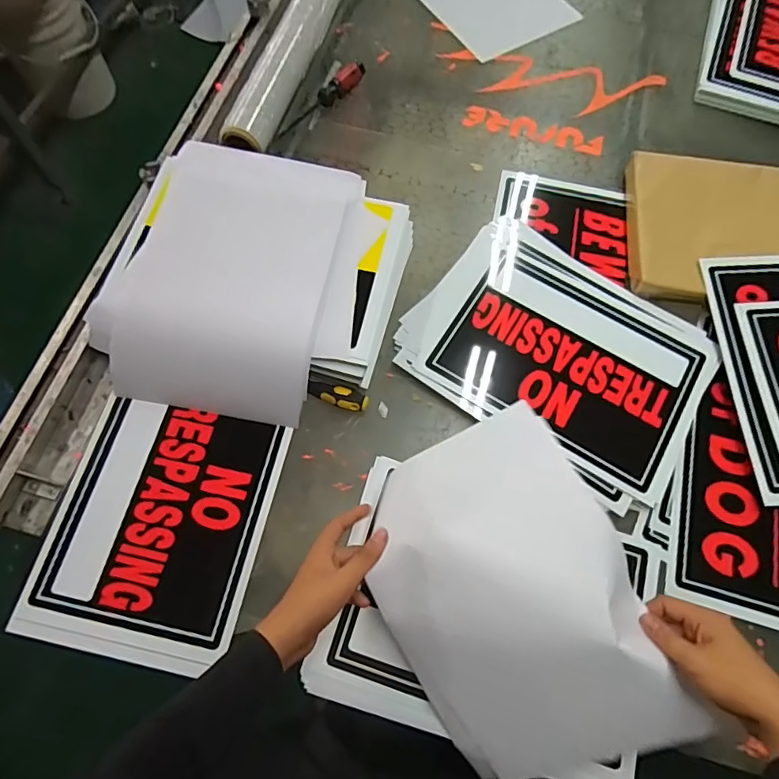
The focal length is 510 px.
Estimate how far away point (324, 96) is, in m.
0.86
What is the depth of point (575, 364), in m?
0.71
